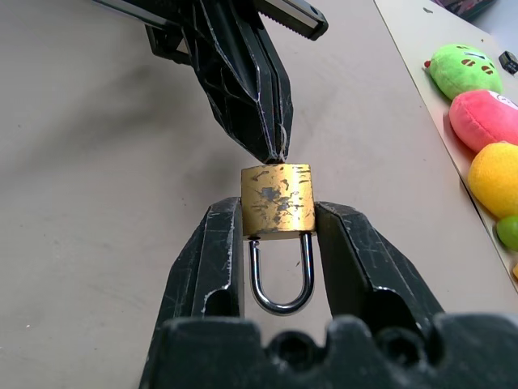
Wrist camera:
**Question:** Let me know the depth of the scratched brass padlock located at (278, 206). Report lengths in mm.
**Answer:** ~106 millimeters

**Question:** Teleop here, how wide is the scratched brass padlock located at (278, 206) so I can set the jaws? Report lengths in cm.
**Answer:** ~2.1 centimeters

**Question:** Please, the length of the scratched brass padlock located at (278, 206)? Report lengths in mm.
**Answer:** ~49 millimeters

